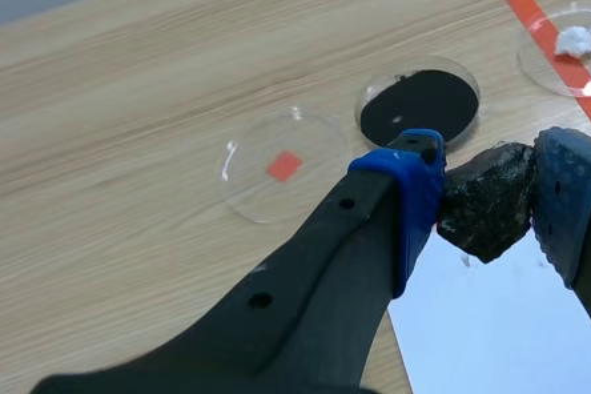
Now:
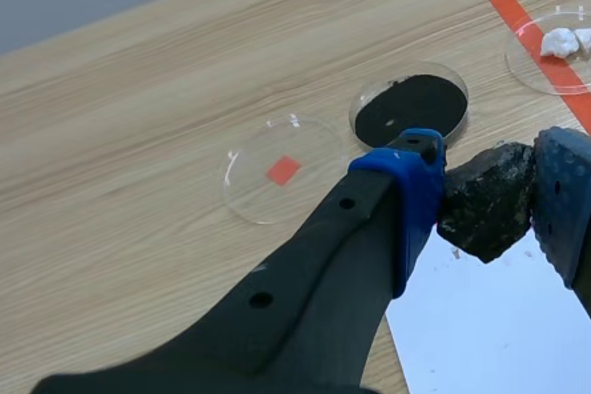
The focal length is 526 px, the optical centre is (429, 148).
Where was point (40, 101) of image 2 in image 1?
[26, 82]
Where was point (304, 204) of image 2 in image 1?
[306, 203]
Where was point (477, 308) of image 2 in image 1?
[488, 319]
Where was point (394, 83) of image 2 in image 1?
[401, 77]
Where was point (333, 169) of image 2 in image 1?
[336, 167]
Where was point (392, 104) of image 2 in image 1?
[399, 100]
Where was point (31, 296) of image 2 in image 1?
[16, 291]
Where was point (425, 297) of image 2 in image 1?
[433, 306]
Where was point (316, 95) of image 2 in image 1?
[319, 87]
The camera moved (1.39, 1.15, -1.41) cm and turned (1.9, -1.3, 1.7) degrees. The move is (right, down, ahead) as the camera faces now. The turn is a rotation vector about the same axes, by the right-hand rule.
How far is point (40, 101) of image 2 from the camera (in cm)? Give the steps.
Same point in image 1: (26, 82)
Lens distortion: too large to triangulate
Depth ≈ 47.8 cm
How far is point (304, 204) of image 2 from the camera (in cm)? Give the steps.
Same point in image 1: (306, 203)
Lens distortion: small
Corrected for the turn = (306, 203) rotated by (-1.9, 1.3, -1.7) degrees = (320, 224)
Parallax in y = 224 - 204 = 20 px
Pixels from centre = 224 - 148 = 76 px
Depth = (focal length × move down - pixels from centre × move ahead) / parallax = (526 × 1.15 - 76 × (-1.41)) / 20 = (604.9 - (-107.16)) / 20 = 712.06 / 20 = 35.6 cm
